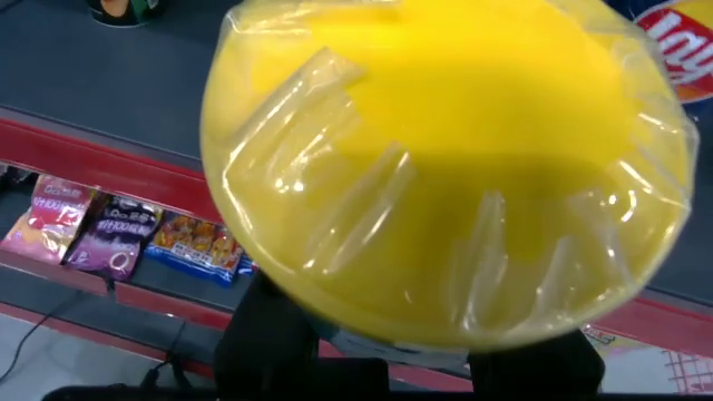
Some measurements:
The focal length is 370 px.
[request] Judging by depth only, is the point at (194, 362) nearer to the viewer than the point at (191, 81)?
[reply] Nope.
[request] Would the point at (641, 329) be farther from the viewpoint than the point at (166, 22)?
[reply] Nope.
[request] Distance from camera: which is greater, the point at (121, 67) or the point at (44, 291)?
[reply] The point at (44, 291).
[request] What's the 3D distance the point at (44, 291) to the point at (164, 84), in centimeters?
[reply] 96.0 centimetres.
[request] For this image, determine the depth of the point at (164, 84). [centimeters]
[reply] 32.3 centimetres.
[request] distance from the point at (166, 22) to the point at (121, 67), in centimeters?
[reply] 7.7 centimetres.
